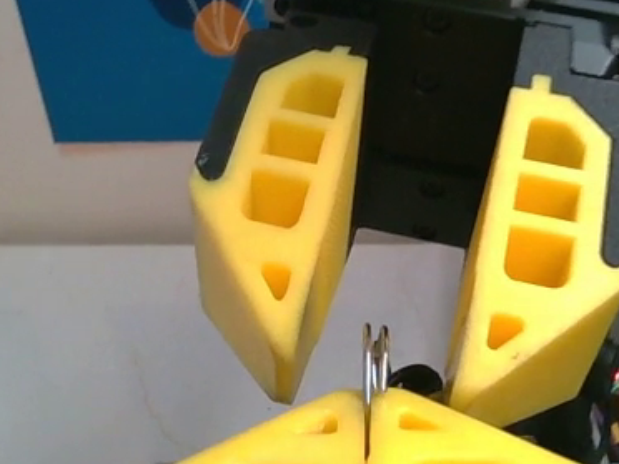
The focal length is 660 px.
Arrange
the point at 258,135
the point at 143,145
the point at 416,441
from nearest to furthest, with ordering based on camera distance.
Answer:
the point at 416,441 < the point at 258,135 < the point at 143,145

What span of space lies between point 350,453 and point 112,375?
60.7 cm

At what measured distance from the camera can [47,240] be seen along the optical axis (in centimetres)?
89.2

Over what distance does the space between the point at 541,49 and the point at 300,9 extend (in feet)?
0.176

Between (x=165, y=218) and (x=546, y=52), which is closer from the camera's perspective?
(x=546, y=52)

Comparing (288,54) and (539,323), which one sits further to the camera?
(288,54)

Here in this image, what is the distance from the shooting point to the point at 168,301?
72.9cm

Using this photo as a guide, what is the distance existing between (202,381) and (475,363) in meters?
0.549

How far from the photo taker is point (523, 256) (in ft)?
0.364

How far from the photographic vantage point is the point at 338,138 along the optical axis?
12.1cm

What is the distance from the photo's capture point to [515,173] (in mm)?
113

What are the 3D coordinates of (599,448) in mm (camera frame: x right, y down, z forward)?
(224, 167, 501)

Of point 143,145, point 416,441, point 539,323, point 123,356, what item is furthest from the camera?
point 143,145

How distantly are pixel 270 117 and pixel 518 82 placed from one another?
0.049m

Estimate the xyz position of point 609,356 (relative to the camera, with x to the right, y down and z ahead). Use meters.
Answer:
(0.201, 0.084, 0.430)

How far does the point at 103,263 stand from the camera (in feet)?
2.646

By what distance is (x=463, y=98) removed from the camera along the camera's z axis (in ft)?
0.487

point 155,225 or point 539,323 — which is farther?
point 155,225

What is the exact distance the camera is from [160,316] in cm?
70.8

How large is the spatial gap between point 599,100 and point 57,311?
2.307 feet

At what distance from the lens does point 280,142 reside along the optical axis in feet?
0.411

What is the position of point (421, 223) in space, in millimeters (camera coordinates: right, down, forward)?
(30, -2, 172)

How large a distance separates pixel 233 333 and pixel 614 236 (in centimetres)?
6.6
